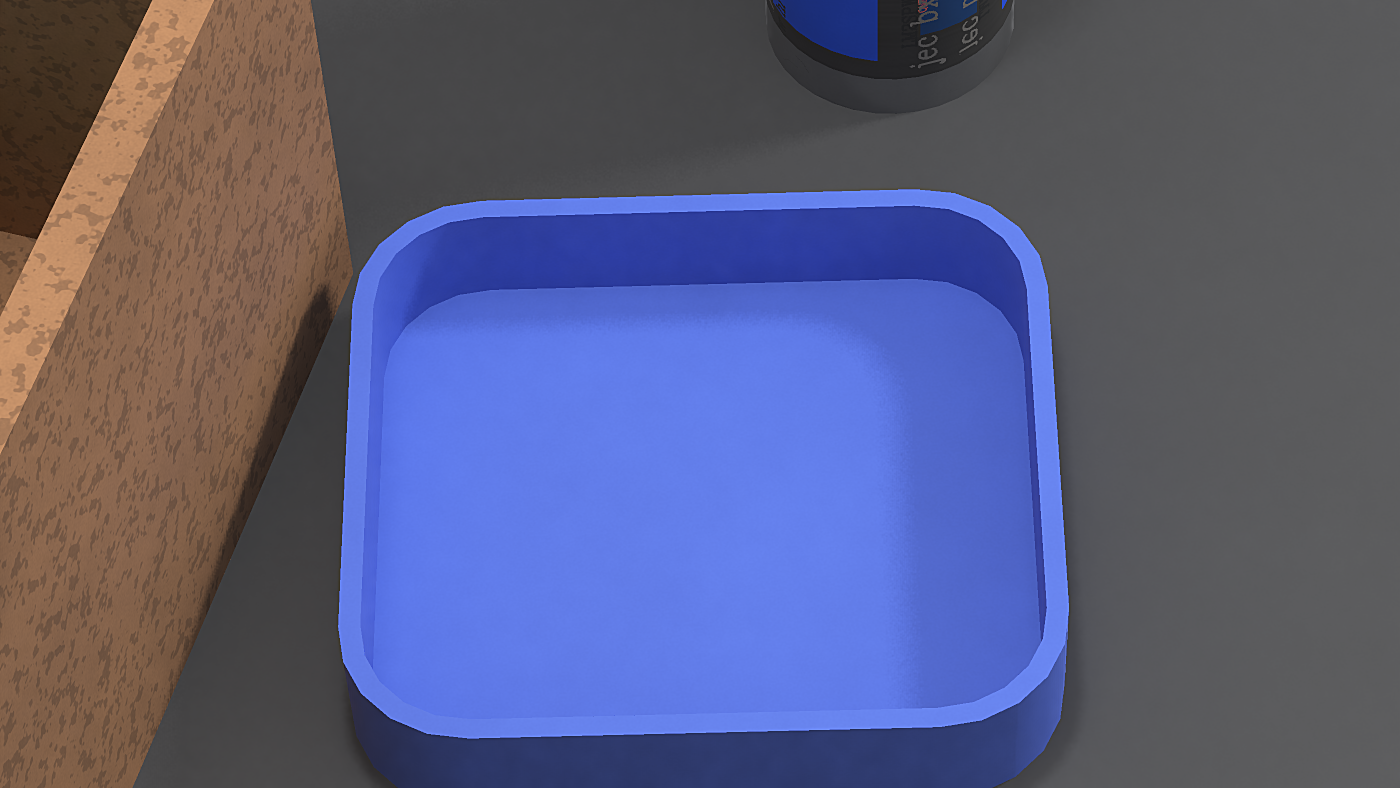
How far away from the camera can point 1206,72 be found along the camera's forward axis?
1.268 meters

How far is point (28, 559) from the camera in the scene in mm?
1031

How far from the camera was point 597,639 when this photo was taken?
1.163m

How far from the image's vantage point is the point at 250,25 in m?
1.102

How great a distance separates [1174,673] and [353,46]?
0.993ft

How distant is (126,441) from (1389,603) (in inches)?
12.78

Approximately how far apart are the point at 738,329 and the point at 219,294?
0.158m

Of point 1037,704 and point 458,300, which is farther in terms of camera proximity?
point 458,300

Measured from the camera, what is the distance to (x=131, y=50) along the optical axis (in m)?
1.063

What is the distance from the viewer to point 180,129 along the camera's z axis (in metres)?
1.068

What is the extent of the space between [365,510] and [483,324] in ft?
0.293

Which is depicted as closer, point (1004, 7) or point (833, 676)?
point (833, 676)

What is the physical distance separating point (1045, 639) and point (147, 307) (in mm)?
233

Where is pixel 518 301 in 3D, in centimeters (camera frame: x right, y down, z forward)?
(-4.9, -2.5, 122.6)

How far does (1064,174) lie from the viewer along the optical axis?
1.249 m

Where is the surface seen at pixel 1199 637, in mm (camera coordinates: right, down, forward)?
(127, 62, 1161)

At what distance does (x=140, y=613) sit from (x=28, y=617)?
3.23 inches

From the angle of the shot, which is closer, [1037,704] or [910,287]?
[1037,704]

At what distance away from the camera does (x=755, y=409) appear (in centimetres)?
120.3

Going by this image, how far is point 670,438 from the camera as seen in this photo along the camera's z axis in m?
1.198

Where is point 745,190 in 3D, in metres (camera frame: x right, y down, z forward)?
(0.012, -0.055, 1.249)
